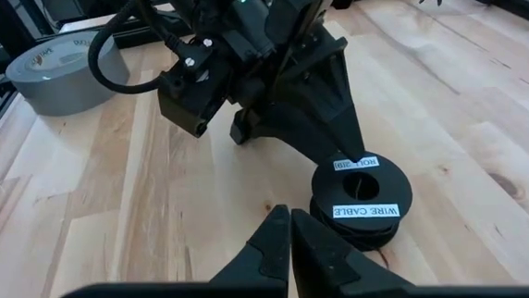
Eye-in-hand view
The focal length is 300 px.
If the tape roll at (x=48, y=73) must leave the photo by the nearest side, which way does it travel, left or right?
a) left
b) right
a
If a vertical line through the gripper splits the frame and I delete the piece lacking the tape roll, is it the right or left piece that gets deleted?
a) right
b) left
a
